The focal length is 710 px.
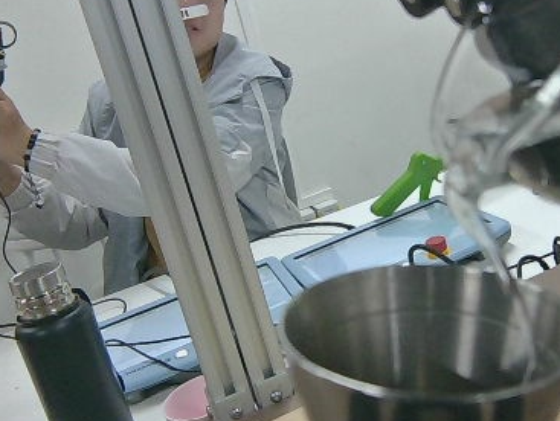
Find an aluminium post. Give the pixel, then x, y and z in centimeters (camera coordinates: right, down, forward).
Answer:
(164, 144), at (-8.2, -4.7, 51.5)

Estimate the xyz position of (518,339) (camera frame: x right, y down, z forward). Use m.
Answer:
(0.060, 0.033, 0.175)

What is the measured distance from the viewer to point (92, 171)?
115.8 centimetres

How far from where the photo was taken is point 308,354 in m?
0.18

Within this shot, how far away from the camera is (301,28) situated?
2.54 metres

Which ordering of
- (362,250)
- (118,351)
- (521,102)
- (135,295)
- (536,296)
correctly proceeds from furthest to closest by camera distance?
(135,295)
(362,250)
(118,351)
(536,296)
(521,102)

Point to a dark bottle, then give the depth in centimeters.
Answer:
(78, 379), 69.3 centimeters

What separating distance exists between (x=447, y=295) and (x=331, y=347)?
1.36 inches

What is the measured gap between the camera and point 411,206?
1.17 metres

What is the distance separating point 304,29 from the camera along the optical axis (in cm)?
254.6

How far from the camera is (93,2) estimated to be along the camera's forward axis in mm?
490

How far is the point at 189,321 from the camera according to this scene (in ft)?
1.81

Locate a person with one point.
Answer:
(231, 154)

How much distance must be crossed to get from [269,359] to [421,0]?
435 millimetres

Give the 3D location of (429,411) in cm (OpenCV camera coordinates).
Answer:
(2.7, 3.6, 12.7)

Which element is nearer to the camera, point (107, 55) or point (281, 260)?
point (107, 55)

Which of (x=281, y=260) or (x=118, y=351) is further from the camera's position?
(x=281, y=260)

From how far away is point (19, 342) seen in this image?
69.3 centimetres

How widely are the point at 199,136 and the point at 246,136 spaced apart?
798 mm
